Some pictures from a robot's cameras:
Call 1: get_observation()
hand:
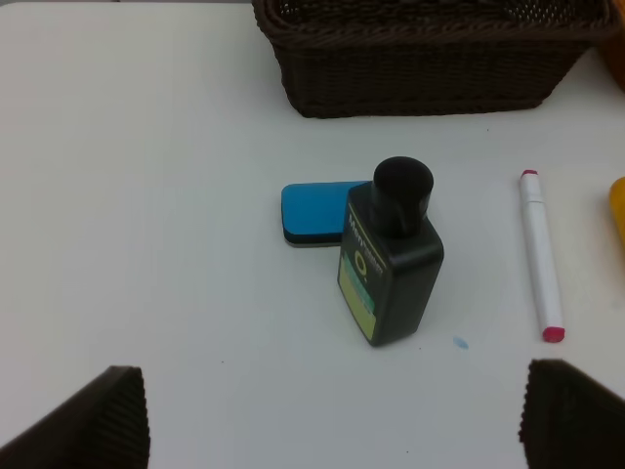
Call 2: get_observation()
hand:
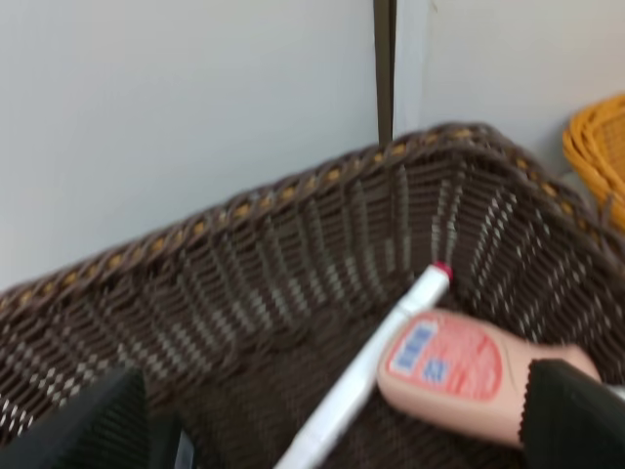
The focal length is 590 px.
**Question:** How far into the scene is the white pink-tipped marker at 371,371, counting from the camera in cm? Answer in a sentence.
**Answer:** In this image, the depth of the white pink-tipped marker at 371,371 is roughly 29.2 cm.

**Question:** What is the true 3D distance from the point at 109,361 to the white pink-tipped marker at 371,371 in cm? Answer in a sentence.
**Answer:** Going straight from the point at 109,361 to the white pink-tipped marker at 371,371 covers 13.1 cm.

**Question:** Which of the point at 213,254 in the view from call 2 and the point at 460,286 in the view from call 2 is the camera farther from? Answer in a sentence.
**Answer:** Between the point at 460,286 in the view from call 2 and the point at 213,254 in the view from call 2, the one that lies farther from the camera is the point at 460,286 in the view from call 2.

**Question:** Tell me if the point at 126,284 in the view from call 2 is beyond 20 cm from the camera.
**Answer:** Yes.

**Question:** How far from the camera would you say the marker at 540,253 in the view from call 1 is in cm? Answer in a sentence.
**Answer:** The picture puts the marker at 540,253 in the view from call 1 at a depth of 43.7 cm.

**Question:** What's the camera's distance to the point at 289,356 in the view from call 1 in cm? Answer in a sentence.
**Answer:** Seen from the camera, the point at 289,356 in the view from call 1 lies at a depth of 39.4 cm.

